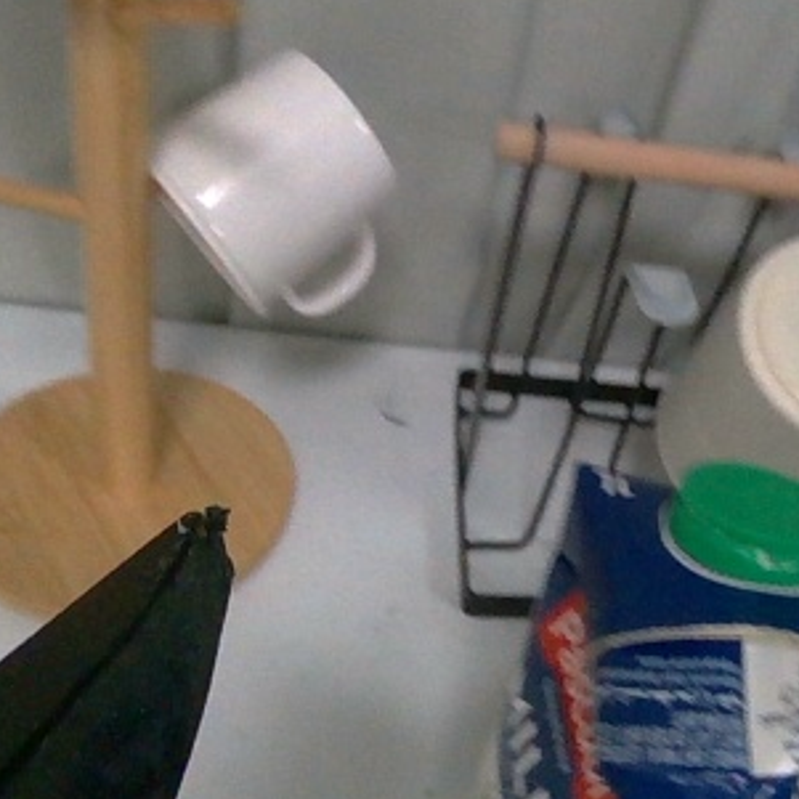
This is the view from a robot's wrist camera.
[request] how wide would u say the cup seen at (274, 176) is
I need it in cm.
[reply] 6.7cm
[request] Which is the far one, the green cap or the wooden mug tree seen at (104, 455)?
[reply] the wooden mug tree
